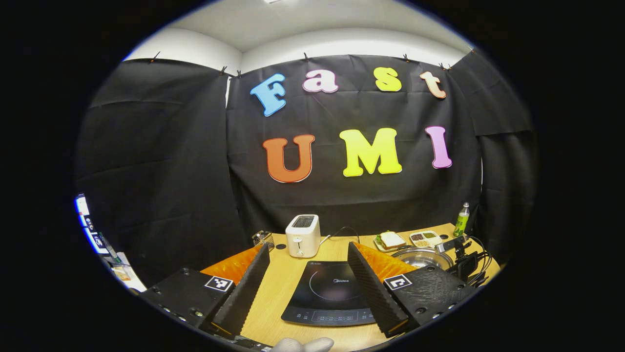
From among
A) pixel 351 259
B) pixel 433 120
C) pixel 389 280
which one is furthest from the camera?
pixel 433 120

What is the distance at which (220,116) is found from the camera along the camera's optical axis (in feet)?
2.741

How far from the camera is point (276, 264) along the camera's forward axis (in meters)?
0.552

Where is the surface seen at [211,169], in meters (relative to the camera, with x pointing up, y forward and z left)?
(0.065, 0.794, 0.593)

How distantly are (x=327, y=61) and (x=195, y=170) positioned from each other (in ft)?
3.933

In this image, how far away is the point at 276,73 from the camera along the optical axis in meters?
0.870

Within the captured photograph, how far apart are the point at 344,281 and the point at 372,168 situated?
67.2 centimetres

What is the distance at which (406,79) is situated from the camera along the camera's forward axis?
0.725 meters

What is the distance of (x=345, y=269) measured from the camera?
437mm

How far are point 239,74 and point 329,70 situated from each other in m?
0.736

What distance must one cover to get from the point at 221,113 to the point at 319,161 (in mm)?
753

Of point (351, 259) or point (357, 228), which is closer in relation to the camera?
point (351, 259)

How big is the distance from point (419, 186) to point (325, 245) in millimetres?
655

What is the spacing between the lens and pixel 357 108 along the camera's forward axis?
2.706 ft

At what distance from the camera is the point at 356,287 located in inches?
13.04

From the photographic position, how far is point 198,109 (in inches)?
27.18

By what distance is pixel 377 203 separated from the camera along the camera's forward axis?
2.669 feet

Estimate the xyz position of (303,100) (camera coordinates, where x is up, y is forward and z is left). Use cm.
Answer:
(55.4, 86.5, 4.8)

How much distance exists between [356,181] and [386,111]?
0.532 meters

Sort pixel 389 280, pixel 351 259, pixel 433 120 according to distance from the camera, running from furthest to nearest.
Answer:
pixel 433 120 > pixel 351 259 > pixel 389 280

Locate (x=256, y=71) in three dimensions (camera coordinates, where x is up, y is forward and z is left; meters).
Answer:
(0.962, 0.889, 0.433)

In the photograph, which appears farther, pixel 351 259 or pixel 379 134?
pixel 379 134

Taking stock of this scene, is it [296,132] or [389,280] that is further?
[296,132]
